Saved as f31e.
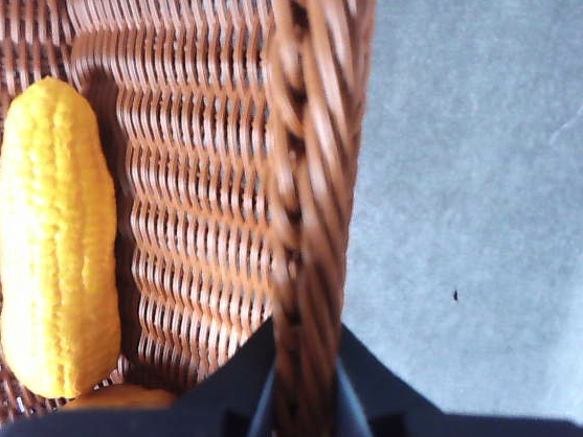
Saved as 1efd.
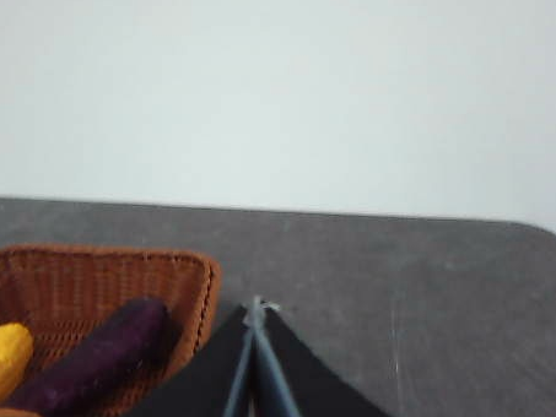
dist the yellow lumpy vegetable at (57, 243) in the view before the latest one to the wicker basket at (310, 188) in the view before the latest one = 12.2 centimetres
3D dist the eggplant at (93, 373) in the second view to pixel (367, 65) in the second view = 50.5 centimetres
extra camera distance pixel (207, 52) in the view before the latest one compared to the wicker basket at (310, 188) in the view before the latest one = 6.8 centimetres
